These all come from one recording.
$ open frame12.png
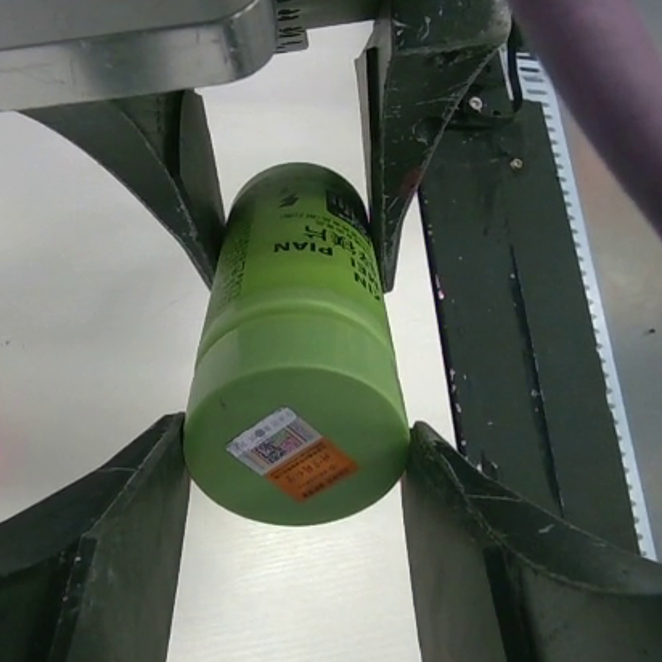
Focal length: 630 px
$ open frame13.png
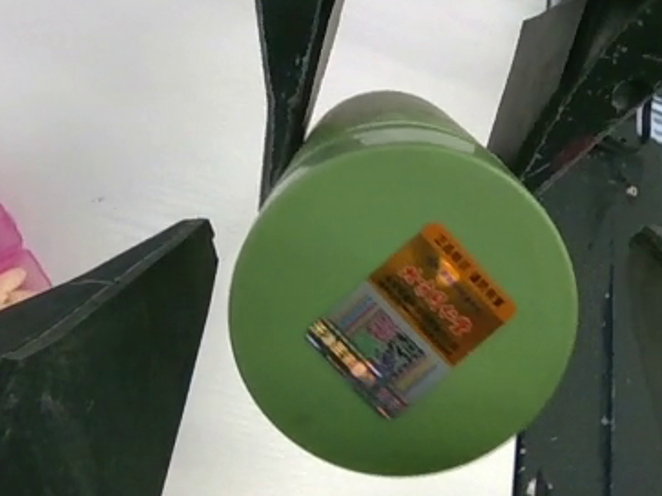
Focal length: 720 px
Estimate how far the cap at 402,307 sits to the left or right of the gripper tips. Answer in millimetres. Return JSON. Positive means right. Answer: {"right_mm": -2}
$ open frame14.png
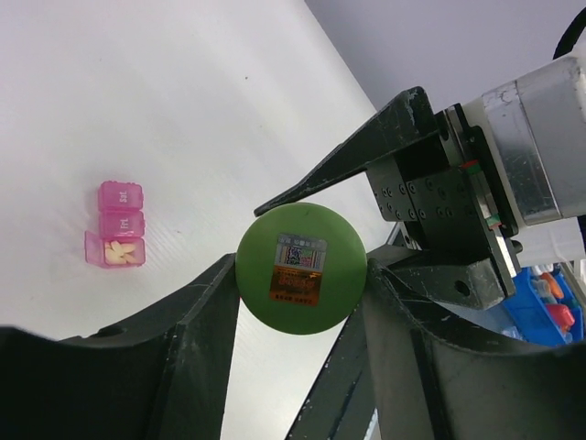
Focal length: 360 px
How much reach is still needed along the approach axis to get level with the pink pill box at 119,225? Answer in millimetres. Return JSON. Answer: {"answer_mm": 138}
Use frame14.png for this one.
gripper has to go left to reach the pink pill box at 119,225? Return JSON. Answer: {"answer": true}
